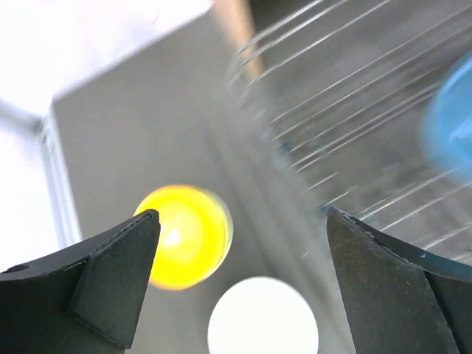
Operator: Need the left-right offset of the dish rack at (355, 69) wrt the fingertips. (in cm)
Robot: Probably 17.4cm right.
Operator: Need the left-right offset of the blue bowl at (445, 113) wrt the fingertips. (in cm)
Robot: Probably 14.0cm right.
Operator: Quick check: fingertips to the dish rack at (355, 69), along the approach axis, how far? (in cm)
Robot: 33.2cm in the pointing direction.
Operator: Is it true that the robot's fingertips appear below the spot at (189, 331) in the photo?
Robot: No.
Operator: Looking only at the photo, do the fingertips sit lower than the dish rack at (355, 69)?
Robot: Yes.
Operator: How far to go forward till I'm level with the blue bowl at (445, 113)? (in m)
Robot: 0.080m forward.
